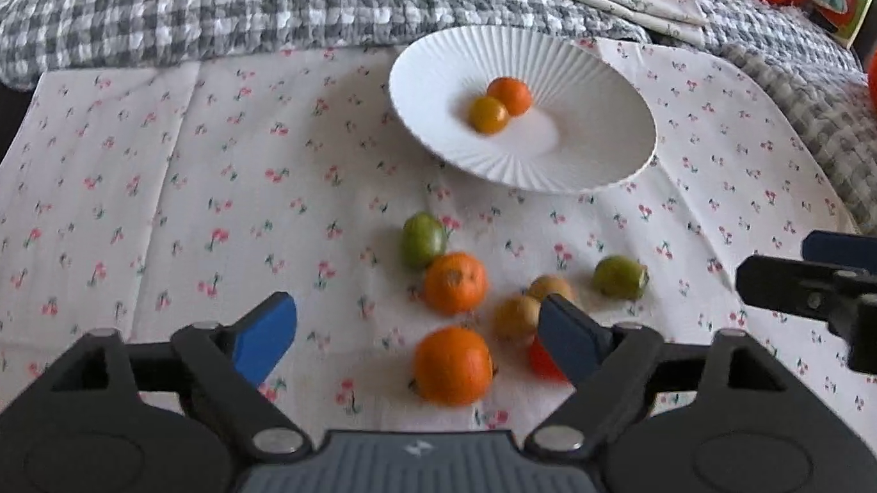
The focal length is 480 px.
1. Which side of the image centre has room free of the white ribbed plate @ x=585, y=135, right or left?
Left
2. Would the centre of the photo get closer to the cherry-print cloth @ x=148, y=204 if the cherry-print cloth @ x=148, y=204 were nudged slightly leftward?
No
